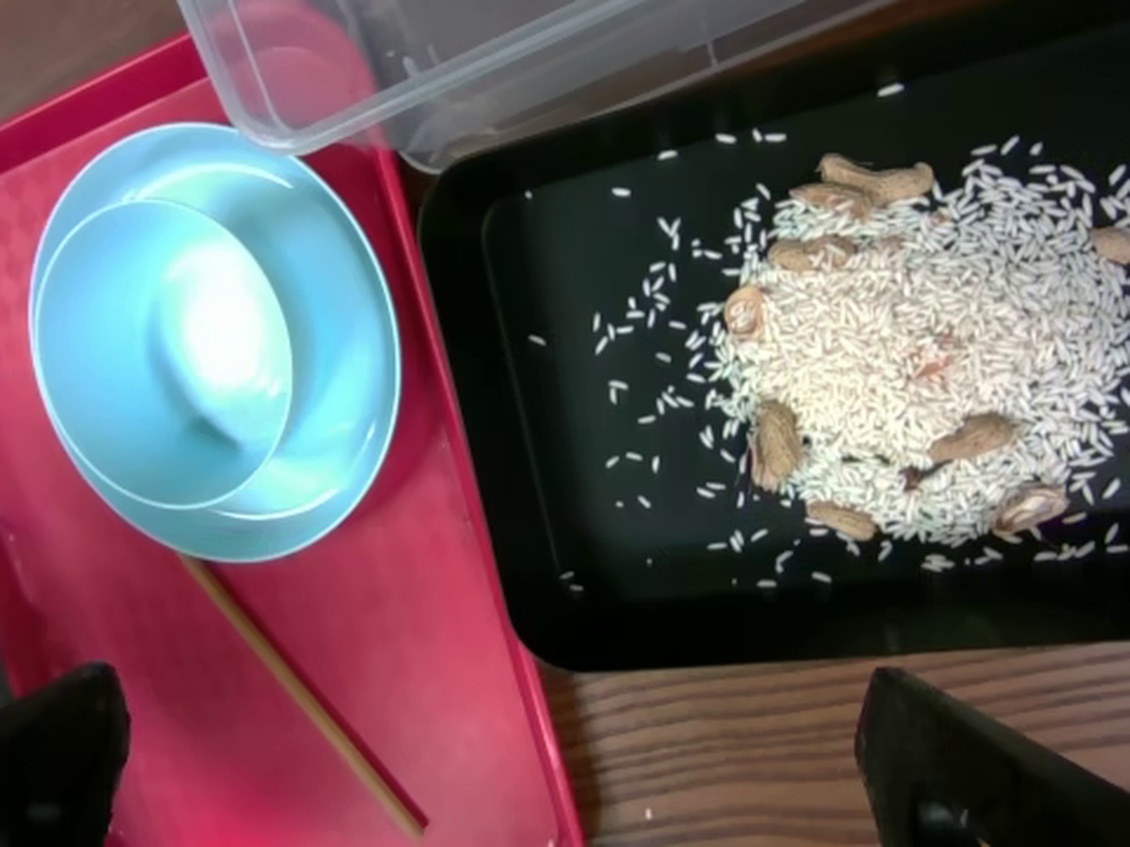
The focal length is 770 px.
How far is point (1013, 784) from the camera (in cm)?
6.8
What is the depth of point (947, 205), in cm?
24.3
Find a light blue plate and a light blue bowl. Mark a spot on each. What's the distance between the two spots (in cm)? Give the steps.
Light blue plate: at (187, 163), depth ≈ 31.3 cm
Light blue bowl: at (161, 337), depth ≈ 34.4 cm
Gap in the image plane ≈ 7.2 cm
Depth gap = 34.4 − 31.3 = 3.1 cm
Distance = √(gap in the image plane² + depth gap²) = √(7.2² + 3.1²) = 7.8 cm
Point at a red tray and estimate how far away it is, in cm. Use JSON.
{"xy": [375, 608], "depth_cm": 34.5}
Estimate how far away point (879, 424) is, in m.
0.262
